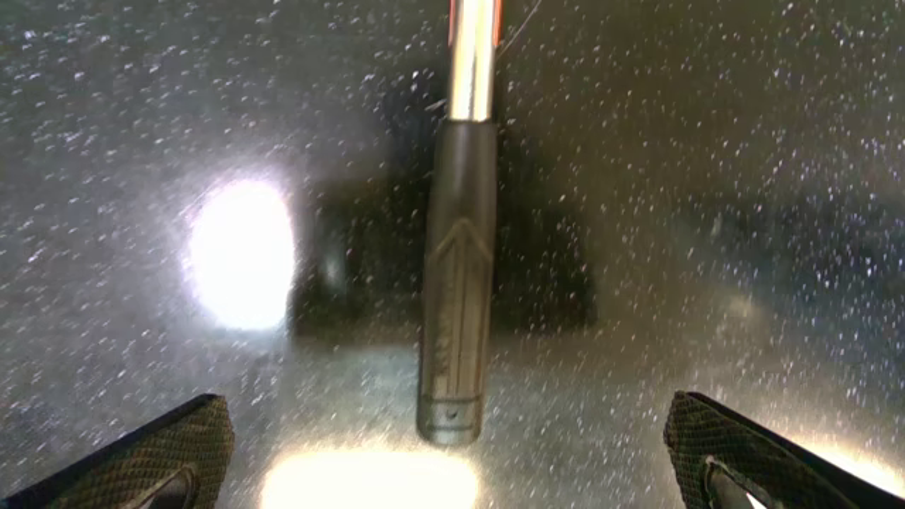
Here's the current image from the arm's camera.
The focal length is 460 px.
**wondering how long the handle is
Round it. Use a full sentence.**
The actual length of the handle is close to 3in.

